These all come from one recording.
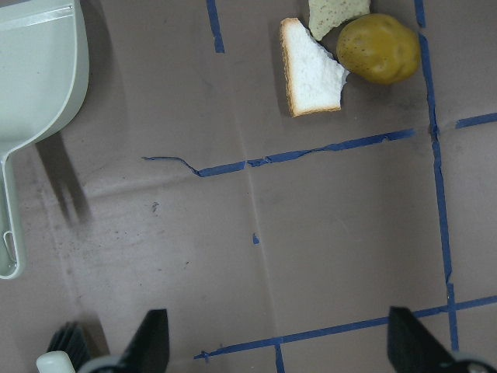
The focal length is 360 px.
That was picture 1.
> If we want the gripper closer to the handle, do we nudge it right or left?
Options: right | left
left
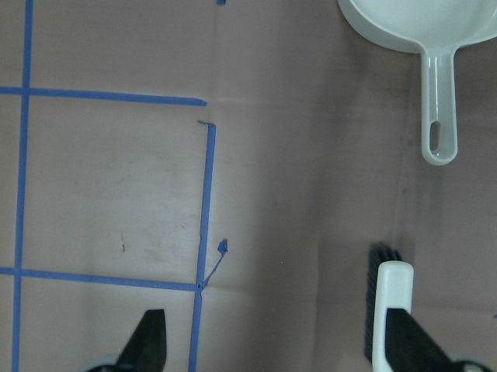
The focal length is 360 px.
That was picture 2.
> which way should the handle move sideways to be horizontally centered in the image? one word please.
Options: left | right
left
